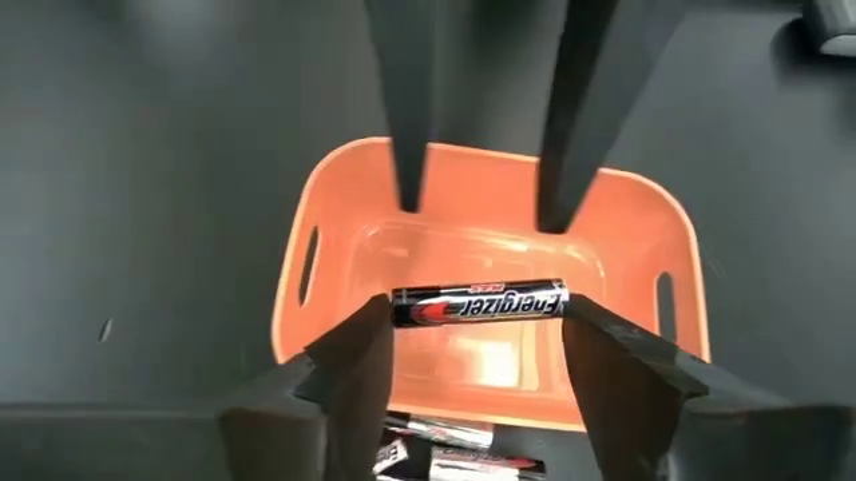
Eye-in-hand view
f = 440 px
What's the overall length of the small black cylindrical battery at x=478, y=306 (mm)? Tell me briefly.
43 millimeters, roughly.
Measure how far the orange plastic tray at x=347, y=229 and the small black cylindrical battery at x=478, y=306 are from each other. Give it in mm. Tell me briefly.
About 117 millimeters.
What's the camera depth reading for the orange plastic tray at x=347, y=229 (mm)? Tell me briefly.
It's 208 millimeters away.
